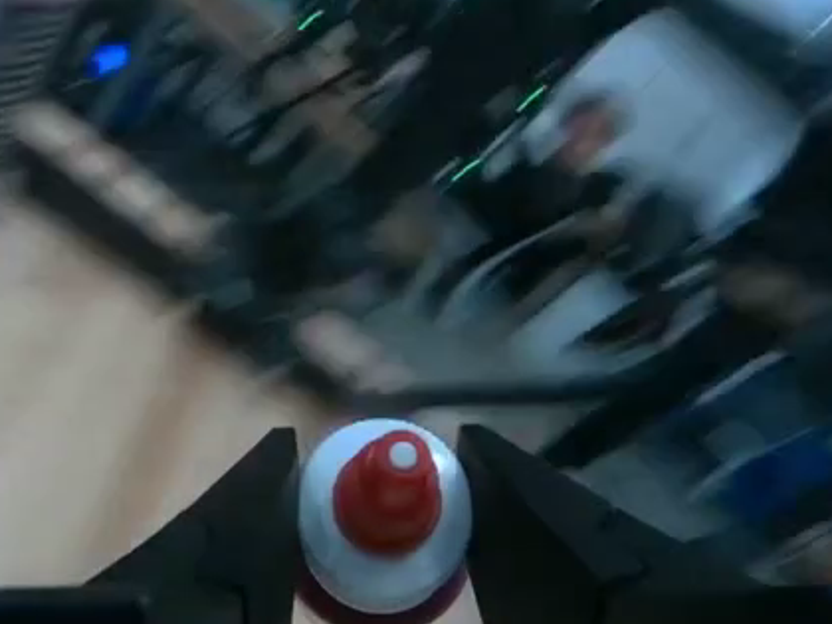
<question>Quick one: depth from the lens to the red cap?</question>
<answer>0.090 m, roughly.</answer>
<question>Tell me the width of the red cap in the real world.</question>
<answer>0.015 m or so.</answer>
